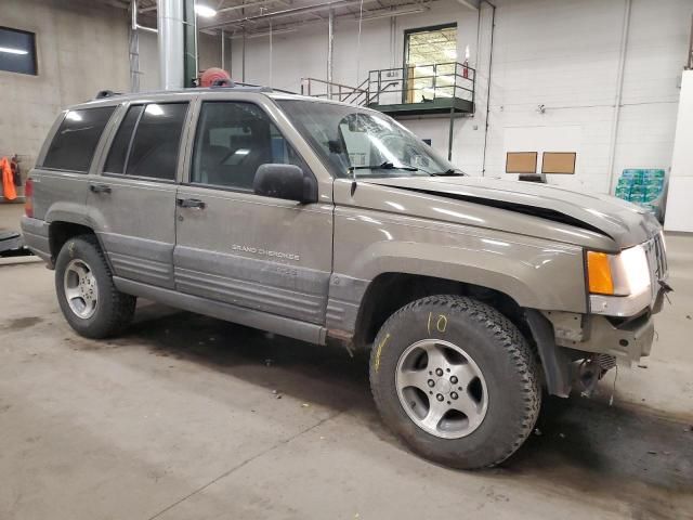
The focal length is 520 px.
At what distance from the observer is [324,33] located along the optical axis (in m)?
19.7

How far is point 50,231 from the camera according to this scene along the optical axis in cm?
434

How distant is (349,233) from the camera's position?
274 cm

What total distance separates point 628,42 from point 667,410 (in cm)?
1405

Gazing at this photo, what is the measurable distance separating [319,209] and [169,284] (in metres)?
1.38

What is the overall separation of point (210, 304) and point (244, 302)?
0.32m

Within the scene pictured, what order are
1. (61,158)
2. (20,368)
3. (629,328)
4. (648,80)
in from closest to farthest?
(629,328) → (20,368) → (61,158) → (648,80)

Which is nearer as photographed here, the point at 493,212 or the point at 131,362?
the point at 493,212

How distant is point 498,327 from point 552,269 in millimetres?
365

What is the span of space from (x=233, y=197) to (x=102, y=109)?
173 cm

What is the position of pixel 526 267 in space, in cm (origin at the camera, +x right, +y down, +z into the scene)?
(77, 3, 224)

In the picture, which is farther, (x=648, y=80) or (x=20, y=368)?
(x=648, y=80)

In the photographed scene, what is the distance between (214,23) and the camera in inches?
791

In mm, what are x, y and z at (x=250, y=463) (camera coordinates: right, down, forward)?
(-463, 980, 2531)

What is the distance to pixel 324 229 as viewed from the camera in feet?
9.26

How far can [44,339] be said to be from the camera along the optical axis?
13.9ft

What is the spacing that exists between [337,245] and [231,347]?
1845mm

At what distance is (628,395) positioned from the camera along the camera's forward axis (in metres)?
3.51

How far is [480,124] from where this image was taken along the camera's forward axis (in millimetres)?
16812

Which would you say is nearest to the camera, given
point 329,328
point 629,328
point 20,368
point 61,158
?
point 629,328

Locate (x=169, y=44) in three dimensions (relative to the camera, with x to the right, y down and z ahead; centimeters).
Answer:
(-286, -347, 848)

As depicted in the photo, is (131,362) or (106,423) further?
(131,362)

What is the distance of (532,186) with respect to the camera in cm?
287
